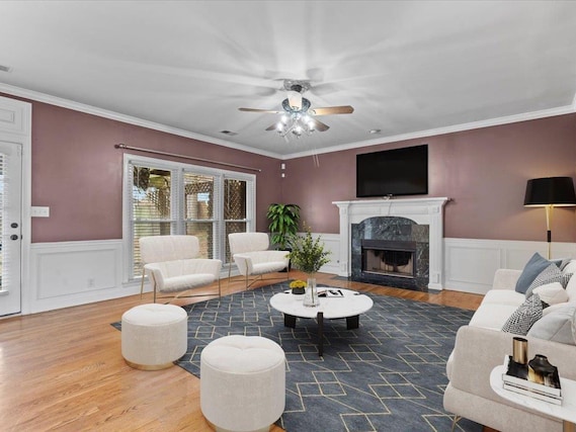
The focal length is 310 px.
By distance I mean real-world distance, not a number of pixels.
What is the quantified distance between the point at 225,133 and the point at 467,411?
204 inches

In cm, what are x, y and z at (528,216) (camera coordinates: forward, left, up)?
(437, -351, 0)

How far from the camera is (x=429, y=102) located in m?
4.00

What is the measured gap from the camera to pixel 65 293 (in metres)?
4.20

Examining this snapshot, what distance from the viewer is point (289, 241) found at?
682 centimetres

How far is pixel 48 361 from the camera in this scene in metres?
2.68

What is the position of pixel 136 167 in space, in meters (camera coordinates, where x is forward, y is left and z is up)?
(5.00, 2.39, 0.77)

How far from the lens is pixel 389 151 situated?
5.76m

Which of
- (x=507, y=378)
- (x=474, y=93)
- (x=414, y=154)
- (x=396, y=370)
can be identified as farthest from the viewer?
(x=414, y=154)

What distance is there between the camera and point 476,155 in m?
4.84

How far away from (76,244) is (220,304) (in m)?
2.10

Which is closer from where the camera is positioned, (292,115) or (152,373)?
(152,373)

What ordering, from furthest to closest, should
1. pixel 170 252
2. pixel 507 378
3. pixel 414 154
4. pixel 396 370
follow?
pixel 414 154
pixel 170 252
pixel 396 370
pixel 507 378

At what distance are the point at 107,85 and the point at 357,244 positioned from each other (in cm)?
469

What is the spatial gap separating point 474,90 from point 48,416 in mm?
4873

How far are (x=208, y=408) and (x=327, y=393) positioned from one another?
0.81 metres

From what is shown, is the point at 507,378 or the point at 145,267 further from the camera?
the point at 145,267

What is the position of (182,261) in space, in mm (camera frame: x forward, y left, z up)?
(4543, 1515, -659)

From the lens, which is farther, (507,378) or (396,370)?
(396,370)

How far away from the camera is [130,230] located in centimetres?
488

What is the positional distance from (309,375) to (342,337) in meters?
0.82

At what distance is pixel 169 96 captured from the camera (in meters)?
3.97

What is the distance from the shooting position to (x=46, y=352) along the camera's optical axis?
285 centimetres
